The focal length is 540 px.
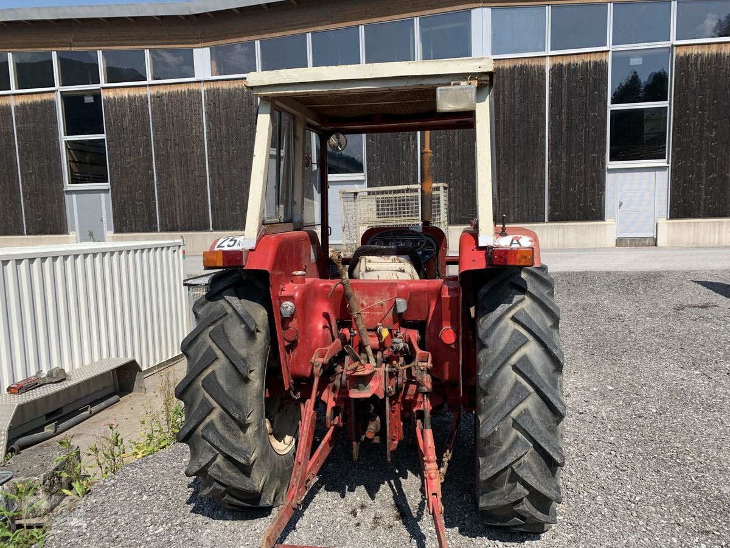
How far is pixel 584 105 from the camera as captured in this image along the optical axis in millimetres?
15977

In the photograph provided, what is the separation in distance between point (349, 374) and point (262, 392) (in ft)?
1.65

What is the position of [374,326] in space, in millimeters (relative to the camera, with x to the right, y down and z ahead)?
(60, 333, 3422)

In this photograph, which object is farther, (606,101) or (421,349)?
(606,101)

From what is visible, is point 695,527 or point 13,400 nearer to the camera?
point 695,527

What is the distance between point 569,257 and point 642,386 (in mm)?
9338

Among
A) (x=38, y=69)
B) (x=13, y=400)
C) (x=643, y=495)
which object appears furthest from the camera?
(x=38, y=69)

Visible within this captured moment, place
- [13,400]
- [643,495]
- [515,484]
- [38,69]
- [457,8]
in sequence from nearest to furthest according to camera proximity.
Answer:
1. [515,484]
2. [643,495]
3. [13,400]
4. [457,8]
5. [38,69]

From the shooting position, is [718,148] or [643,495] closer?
[643,495]

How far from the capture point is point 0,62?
19109 millimetres

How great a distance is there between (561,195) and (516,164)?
64.9 inches

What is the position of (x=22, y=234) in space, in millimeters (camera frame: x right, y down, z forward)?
(-12622, -1470, 19922)

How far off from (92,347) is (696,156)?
16.8 m

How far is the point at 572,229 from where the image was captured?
16500 mm

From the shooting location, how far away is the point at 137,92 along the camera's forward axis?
18.4 m

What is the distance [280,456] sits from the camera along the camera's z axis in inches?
131

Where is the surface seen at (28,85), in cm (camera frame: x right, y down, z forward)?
(-1189, -665, 1908)

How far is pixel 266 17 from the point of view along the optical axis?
56.2ft

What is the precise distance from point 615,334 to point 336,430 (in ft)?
18.2

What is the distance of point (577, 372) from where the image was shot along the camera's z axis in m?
5.96

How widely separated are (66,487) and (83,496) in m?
0.14

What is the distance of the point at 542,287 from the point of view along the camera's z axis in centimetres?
298

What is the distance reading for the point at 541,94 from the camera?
635 inches
